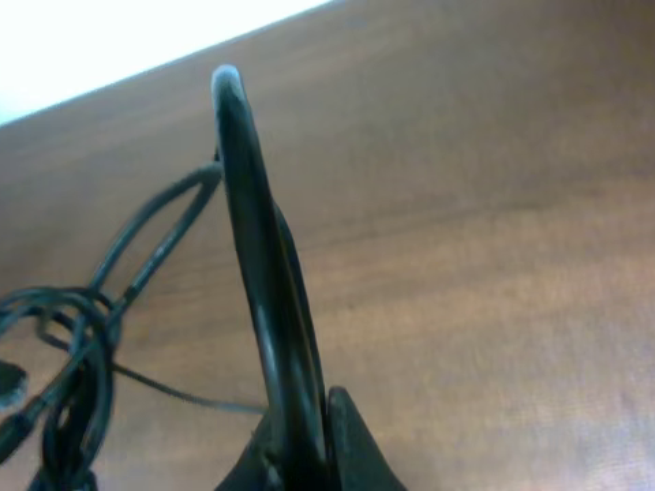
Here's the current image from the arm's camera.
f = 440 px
1. Is the spot at pixel x=610, y=83 more in the foreground than the spot at pixel x=411, y=48? Format: JSON
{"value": true}
2. Length of the straight line joining the spot at pixel x=219, y=52 and the spot at pixel x=171, y=291, in m? Format: JSON
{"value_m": 0.39}
3. Find the depth of the spot at pixel x=219, y=52. Use m. Format: JSON
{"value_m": 0.68}
4. distance camera the spot at pixel x=561, y=146
Use m. Format: JSON
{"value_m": 0.45}
5. depth from camera for the spot at pixel x=171, y=291
Use m. Format: JSON
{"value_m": 0.51}
